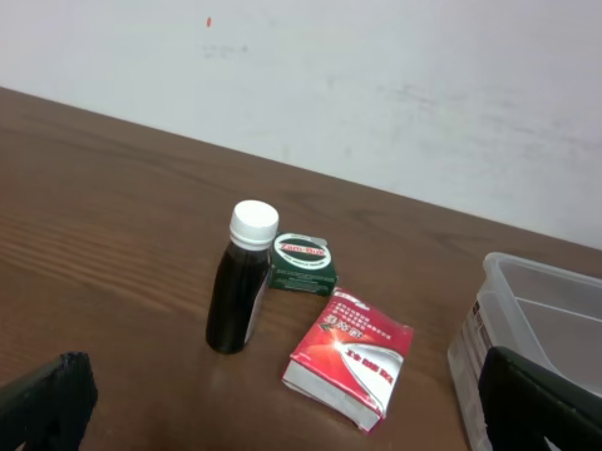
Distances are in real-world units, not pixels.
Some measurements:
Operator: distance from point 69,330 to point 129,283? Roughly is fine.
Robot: 6cm.
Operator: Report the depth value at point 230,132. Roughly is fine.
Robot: 61cm.
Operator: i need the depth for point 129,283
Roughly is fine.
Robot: 33cm.
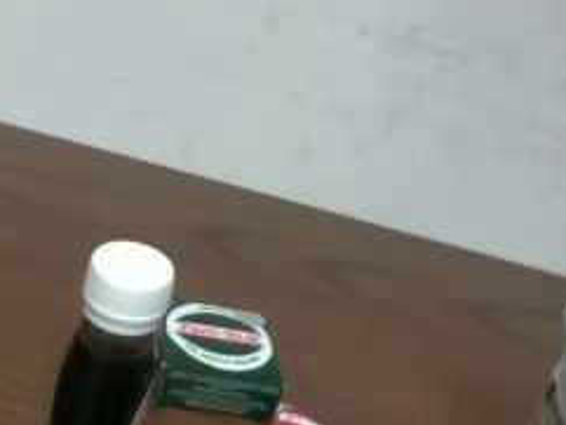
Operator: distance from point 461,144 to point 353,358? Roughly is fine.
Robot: 23cm.
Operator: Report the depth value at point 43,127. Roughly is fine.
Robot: 62cm.
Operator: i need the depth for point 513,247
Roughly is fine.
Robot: 65cm.
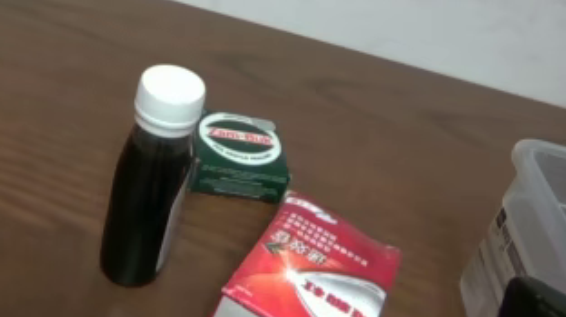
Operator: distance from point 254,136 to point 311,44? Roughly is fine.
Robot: 25cm.
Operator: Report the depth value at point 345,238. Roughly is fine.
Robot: 33cm.
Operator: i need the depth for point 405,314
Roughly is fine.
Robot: 35cm.
